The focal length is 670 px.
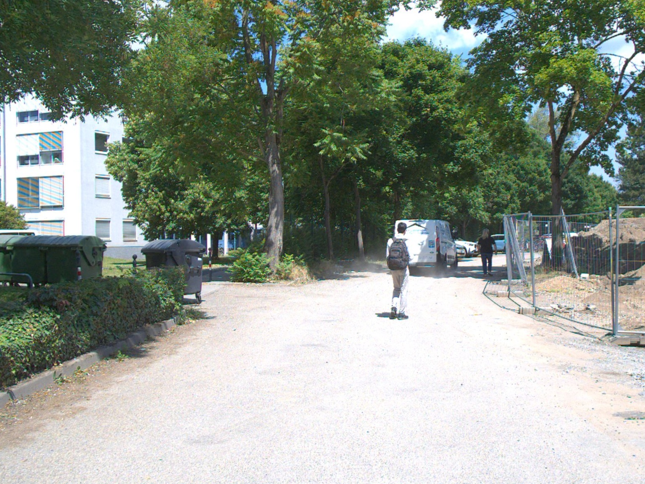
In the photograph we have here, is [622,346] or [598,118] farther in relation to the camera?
[598,118]

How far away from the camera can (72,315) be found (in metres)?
7.68

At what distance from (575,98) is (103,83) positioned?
1672cm

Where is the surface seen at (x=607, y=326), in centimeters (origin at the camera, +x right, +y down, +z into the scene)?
(493, 139, 1147)

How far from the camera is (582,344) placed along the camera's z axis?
9.85 meters

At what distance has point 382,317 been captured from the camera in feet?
42.9

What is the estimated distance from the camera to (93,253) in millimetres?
17829

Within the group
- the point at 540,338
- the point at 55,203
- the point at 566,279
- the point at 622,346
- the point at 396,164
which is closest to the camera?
the point at 622,346

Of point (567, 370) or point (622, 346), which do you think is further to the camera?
point (622, 346)

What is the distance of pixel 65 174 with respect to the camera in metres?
49.9

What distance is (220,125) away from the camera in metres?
20.8

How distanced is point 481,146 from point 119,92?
26.3 meters

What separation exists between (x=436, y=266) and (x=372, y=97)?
6.26 meters

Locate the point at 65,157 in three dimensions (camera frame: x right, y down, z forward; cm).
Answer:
(-1857, -585, 4983)

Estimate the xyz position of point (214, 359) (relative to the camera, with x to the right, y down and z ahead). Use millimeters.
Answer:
(-1355, 1409, 8609)

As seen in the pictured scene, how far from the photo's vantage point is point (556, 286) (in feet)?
61.8

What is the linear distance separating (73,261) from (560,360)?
13.0 metres

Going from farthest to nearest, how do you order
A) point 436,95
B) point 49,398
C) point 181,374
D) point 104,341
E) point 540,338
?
point 436,95 > point 540,338 > point 104,341 > point 181,374 > point 49,398

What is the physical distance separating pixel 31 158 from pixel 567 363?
5008 centimetres

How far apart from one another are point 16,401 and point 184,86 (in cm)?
668

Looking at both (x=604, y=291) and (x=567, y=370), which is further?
(x=604, y=291)

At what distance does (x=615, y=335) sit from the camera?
9959mm

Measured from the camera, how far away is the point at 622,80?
1944cm
